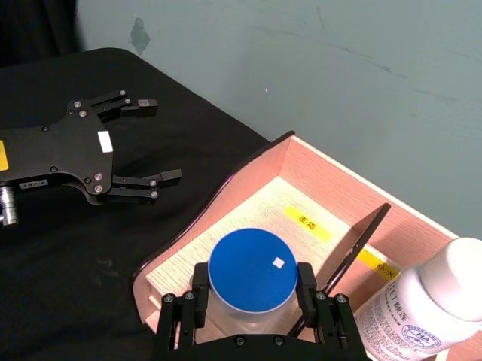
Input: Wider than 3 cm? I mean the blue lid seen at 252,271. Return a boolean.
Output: true
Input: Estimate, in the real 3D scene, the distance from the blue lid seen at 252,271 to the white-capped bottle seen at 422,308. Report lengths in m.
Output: 0.092 m
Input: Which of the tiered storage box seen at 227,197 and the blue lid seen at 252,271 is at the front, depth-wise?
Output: the blue lid
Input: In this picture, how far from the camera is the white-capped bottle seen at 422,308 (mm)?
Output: 156 mm
